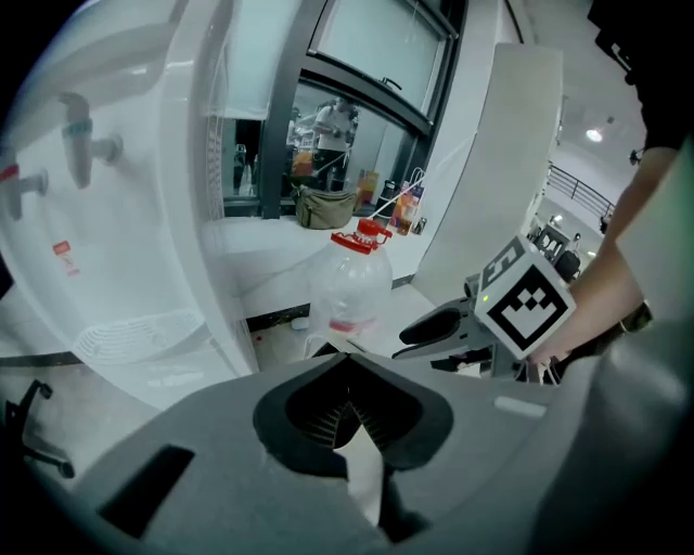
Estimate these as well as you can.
[INFO] depth of the jug at (352, 287): 17.1 inches
[INFO] the surface at (358, 304) camera depth: 17.9 inches
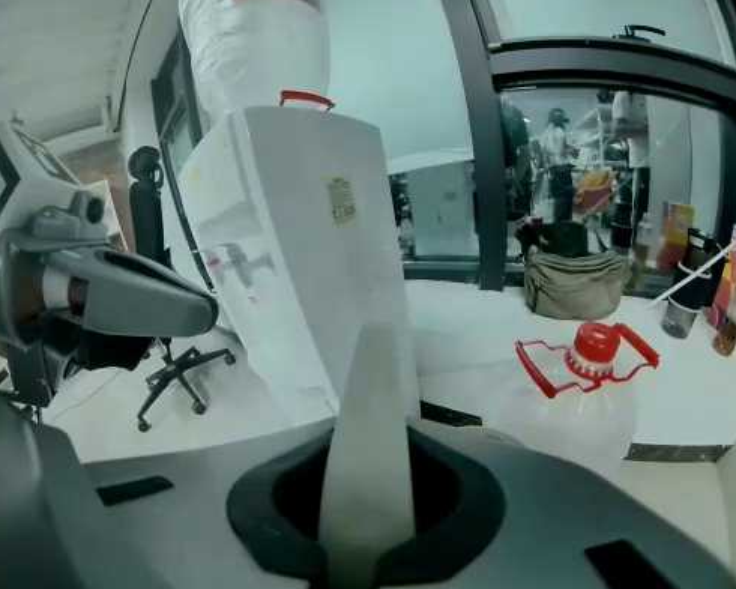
[INFO] depth of the surface at (290, 197): 9.6 inches
[INFO] the surface at (392, 98) camera depth: 24.6 inches
